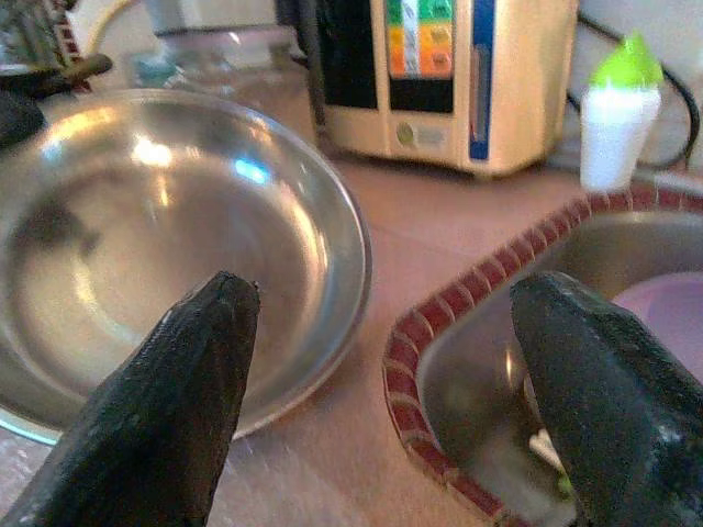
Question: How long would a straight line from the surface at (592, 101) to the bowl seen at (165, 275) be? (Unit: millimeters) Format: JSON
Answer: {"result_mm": 339}

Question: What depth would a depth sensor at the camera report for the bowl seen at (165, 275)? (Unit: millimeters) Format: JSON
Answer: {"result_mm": 206}

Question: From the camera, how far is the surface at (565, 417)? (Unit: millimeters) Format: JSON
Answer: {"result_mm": 79}

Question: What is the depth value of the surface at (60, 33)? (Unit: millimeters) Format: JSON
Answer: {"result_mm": 530}

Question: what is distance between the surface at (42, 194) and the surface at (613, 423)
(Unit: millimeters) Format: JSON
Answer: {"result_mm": 231}

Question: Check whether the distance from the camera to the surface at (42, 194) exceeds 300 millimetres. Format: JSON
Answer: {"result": false}

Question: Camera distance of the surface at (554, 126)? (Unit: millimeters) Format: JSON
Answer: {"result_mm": 418}

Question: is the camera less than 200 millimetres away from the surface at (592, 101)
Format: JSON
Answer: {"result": false}

